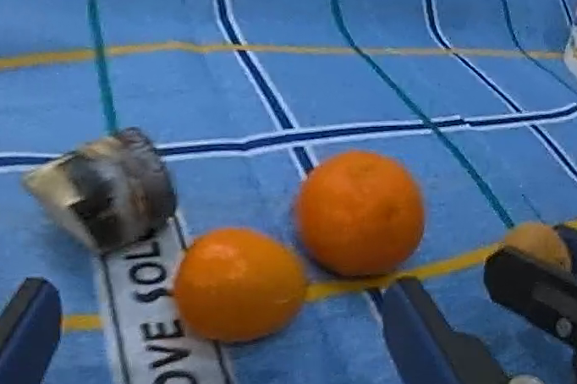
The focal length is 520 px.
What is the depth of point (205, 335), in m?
0.149
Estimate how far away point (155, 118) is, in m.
0.242
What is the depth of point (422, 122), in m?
0.254
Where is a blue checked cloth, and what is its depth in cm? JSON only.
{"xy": [260, 39], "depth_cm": 30.1}
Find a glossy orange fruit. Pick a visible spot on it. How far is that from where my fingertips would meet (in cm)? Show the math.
Where the fingertips would meet: at (219, 285), depth: about 13.1 cm
Glossy orange fruit: at (359, 207), depth: about 16.8 cm
Ahead = object depth - fingertip depth = 16.8 - 13.1 = 3.7 cm
Right of the fingertips: about 4.6 cm
Down from the fingertips: about -1.6 cm
Total distance = sqrt(ahead^2 + right^2 + down^2) = sqrt(3.7^2 + 4.6^2 + (-1.6)^2) = 6.1 cm
